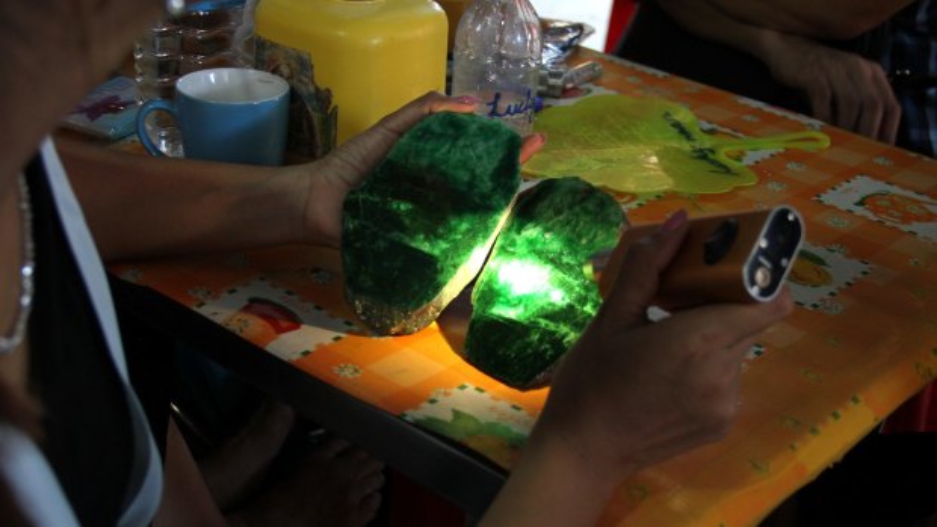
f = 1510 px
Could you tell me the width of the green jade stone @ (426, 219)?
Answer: About 88 millimetres, judging by the image.
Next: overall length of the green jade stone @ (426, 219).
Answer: close to 148 millimetres
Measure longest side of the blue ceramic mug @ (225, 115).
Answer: About 108 millimetres.
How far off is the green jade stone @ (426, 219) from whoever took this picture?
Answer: Estimated at 924 millimetres.
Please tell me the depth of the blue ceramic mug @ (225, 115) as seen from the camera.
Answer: Somewhere near 1061 millimetres.
